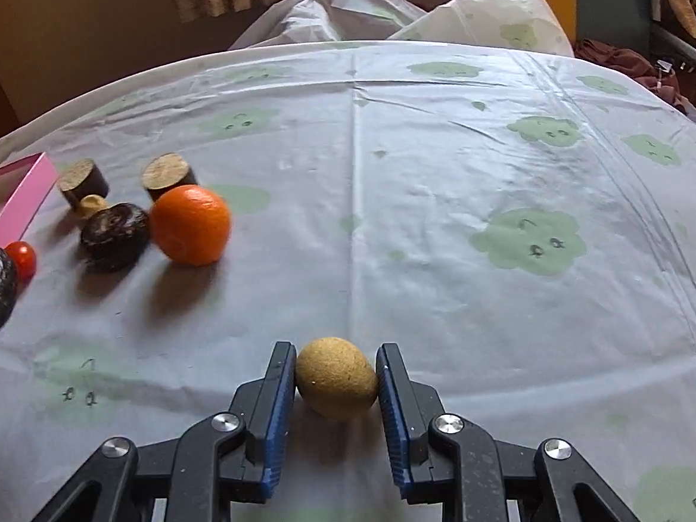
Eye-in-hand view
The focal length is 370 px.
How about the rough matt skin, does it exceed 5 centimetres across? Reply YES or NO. NO
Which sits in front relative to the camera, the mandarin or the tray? the mandarin
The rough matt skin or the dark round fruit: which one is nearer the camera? the rough matt skin
